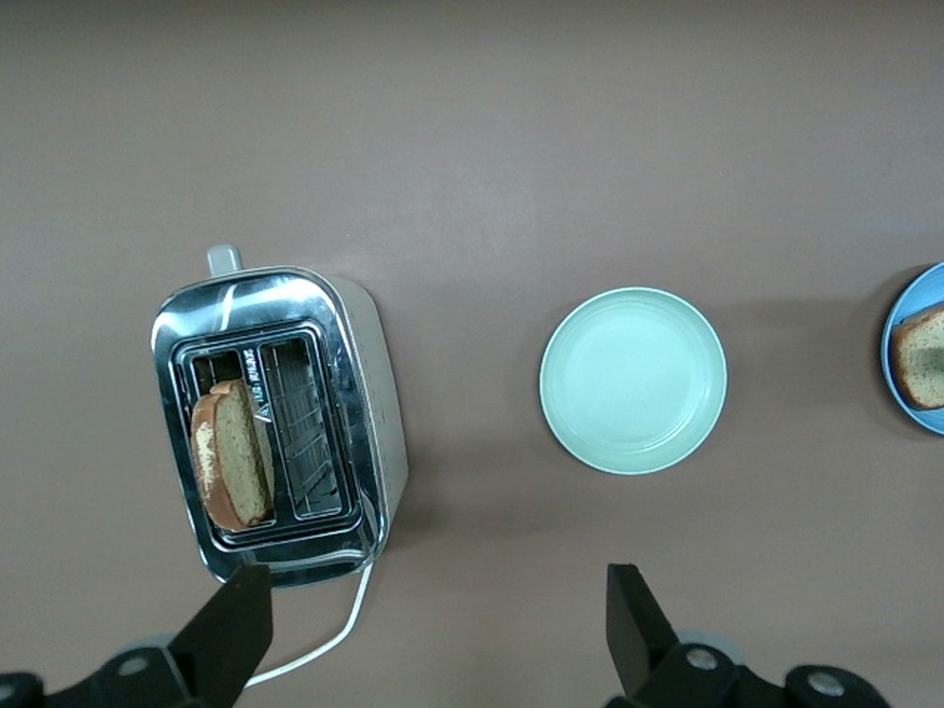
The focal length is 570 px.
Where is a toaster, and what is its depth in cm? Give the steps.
Pixel: (297, 332)
Edge pixels: (253, 269), (315, 581)
Size in the image = √((315 - 253)² + (581 - 269)²) = 318 px
Physical size ≈ 24.6 cm
Distance = focal length × physical size / size in the image = 570 × 24.6 / 318 = 44.1 cm
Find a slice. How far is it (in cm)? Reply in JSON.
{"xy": [230, 463], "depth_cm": 40.1}
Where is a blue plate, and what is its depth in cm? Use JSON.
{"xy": [919, 288], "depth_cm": 60.4}
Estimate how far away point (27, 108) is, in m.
0.583
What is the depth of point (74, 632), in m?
0.634
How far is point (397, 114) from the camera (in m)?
0.592
